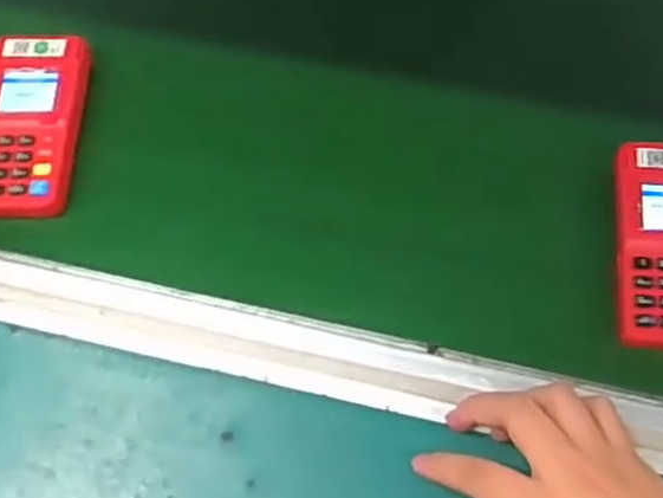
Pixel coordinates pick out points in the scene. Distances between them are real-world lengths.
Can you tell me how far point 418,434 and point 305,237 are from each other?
145 mm

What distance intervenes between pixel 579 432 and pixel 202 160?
0.282m

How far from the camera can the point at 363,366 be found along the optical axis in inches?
19.39

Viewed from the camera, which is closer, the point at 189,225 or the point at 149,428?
the point at 149,428

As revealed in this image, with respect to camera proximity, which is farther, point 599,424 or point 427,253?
point 427,253

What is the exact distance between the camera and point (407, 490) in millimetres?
449

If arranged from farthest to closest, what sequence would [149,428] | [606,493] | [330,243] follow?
1. [330,243]
2. [149,428]
3. [606,493]

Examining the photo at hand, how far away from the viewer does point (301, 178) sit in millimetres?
542

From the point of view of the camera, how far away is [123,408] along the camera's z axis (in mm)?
490

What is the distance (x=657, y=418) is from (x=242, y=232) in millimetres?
267

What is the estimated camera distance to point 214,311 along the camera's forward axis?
513 millimetres

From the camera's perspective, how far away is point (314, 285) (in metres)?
0.538

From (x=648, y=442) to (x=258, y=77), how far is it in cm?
31.4

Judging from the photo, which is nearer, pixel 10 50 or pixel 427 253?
pixel 427 253

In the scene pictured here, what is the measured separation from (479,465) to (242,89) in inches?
10.82

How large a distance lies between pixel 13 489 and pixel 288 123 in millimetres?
254

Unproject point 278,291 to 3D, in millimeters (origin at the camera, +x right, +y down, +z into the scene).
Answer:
(-32, 26, 546)

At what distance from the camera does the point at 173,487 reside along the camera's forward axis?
18.56 inches

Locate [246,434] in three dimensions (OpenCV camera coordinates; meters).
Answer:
(-0.045, 0.098, 0.476)

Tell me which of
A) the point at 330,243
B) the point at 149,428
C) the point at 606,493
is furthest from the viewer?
the point at 330,243

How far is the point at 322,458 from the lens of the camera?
0.466 m

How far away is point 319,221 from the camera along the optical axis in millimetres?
538

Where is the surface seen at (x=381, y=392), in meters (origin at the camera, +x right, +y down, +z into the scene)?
(0.028, 0.078, 0.482)
